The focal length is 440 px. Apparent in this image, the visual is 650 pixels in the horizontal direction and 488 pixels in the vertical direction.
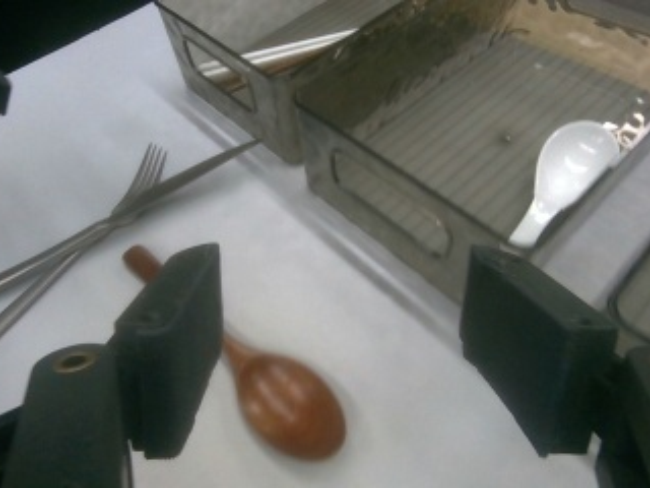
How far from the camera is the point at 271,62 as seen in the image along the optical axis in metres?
0.384

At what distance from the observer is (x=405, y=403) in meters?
0.228

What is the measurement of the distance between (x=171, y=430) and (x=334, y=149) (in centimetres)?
20.0

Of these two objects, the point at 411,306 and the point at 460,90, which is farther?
the point at 460,90

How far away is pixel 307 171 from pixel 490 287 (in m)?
0.218

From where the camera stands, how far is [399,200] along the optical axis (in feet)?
0.977

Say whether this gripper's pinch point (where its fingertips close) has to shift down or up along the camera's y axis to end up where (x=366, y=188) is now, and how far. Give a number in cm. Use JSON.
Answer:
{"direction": "up", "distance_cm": 4.4}

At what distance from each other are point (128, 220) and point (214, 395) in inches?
5.54

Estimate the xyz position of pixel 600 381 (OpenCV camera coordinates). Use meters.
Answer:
(0.043, 0.021, 0.070)

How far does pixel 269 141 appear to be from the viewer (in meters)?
0.322

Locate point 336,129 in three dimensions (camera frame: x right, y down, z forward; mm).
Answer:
(6, -60, 233)

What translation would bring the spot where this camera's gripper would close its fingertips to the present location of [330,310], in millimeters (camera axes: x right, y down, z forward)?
(0, 32, 146)

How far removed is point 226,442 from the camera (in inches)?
8.72

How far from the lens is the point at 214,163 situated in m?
0.305

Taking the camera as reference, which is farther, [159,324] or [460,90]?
[460,90]

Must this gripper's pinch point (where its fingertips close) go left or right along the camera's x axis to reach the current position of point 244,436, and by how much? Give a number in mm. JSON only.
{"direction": "left", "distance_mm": 44}

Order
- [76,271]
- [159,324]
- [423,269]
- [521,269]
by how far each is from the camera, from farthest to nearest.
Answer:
[76,271] → [423,269] → [521,269] → [159,324]

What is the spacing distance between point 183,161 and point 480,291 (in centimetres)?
29.0

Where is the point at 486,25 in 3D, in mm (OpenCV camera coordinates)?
(134, -182, 373)

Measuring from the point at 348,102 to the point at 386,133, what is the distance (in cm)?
5.0

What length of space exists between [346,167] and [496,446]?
16.9cm

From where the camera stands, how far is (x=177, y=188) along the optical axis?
29.9cm

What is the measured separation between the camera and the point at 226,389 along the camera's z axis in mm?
236

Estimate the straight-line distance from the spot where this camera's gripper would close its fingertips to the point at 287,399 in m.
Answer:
0.124

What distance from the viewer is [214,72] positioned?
1.119ft

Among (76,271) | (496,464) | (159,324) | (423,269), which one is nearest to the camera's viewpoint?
(159,324)

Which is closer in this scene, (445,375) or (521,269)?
(521,269)
